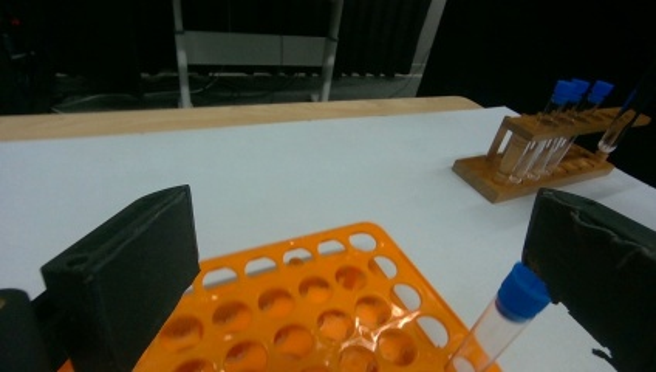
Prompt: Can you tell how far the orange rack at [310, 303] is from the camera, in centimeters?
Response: 17.3 cm

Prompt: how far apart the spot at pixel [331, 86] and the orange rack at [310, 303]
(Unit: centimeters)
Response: 228.3 cm

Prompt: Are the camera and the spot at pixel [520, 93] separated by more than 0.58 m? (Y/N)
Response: Y

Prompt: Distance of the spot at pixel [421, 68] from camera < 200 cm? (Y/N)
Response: N

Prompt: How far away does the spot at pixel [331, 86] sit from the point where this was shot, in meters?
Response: 2.328 m

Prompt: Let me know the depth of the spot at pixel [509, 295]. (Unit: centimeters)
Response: 12.1 cm

